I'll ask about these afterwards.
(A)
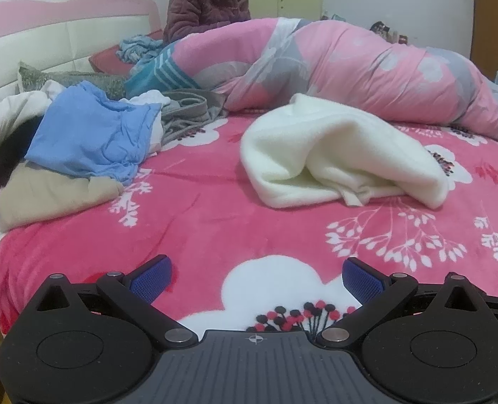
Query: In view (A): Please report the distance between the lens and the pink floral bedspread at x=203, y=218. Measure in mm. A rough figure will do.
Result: 342 millimetres.
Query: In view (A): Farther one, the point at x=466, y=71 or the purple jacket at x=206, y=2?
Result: The purple jacket at x=206, y=2.
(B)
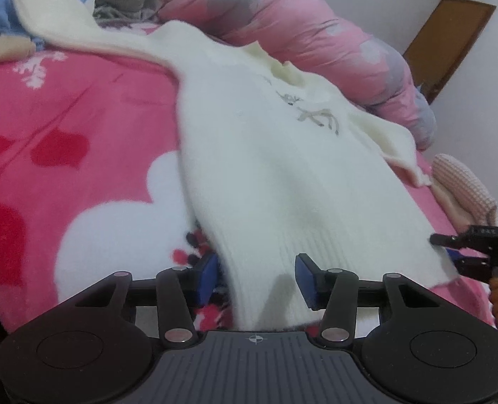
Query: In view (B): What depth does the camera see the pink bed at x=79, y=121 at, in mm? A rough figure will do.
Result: 173 millimetres.
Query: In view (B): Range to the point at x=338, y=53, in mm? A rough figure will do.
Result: 621 millimetres.
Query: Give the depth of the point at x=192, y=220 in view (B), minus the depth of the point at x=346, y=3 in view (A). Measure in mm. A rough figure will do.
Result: -1617 millimetres.
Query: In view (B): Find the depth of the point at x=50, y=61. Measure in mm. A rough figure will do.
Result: 209 millimetres.
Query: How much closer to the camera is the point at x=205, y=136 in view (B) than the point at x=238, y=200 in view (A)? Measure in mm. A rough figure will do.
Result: 161 millimetres.
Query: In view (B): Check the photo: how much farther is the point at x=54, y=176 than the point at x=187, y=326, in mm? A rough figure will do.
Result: 68 millimetres.
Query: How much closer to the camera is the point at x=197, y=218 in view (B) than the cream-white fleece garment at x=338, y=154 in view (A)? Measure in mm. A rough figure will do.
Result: 194 millimetres.
